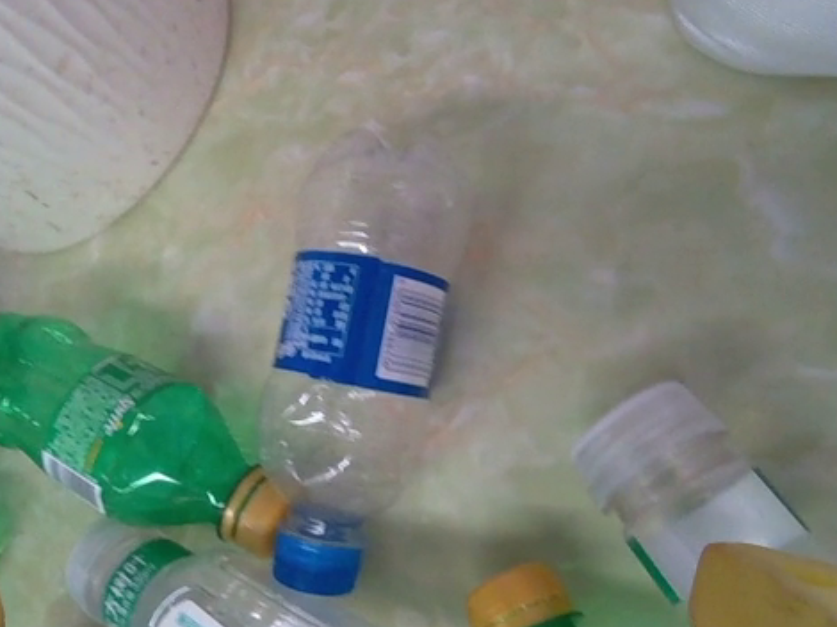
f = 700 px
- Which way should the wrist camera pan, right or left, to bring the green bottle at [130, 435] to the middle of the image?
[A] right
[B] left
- [B]
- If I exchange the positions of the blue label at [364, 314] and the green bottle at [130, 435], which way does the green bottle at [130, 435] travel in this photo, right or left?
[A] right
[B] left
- [A]
